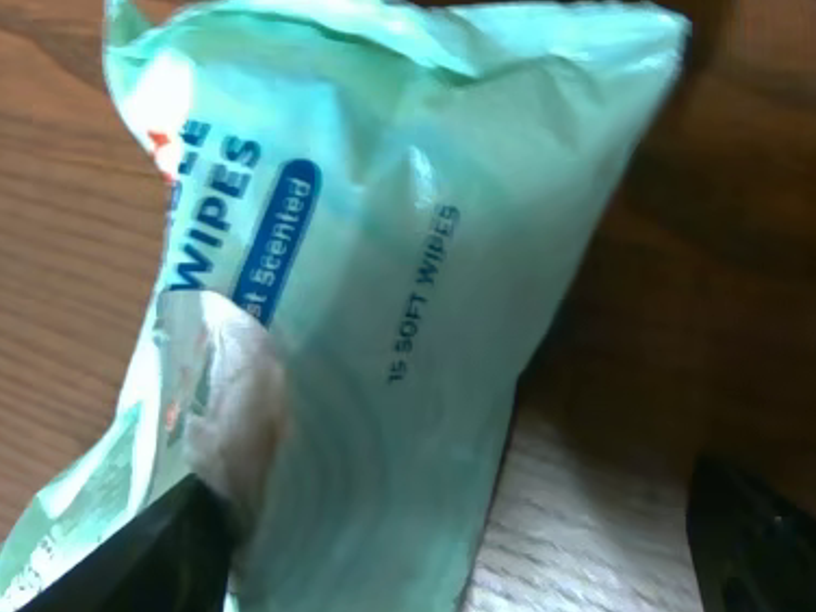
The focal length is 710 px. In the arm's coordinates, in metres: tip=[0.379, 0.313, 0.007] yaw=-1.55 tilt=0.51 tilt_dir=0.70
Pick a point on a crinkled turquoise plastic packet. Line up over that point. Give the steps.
Crinkled turquoise plastic packet: at (389, 142)
Where the gripper would land: (441, 528)
Gap right in the picture ≈ 0.000 m
Gap up in the picture ≈ 0.050 m
Picture right, in the arm's axes = (cos(yaw), sin(yaw)) = (cos(-1.55), sin(-1.55)) = (0.021, -1.000)
Picture up, in the arm's axes = (-sin(yaw), cos(yaw)) = (1.000, 0.021)
Move = gap right × picture right + gap up × picture up = 0.000 × (0.021, -1.000) + 0.050 × (1.000, 0.021) = (0.050, 0.001) m
New position = tip + move = (0.379, 0.313) + (0.050, 0.001) = (0.429, 0.314) m
Length of the move = √(0.050² + 0.001²) = 0.050 m
Lined up before moving (within 0.02 m)? 0.050 ≥ 0.02, so no
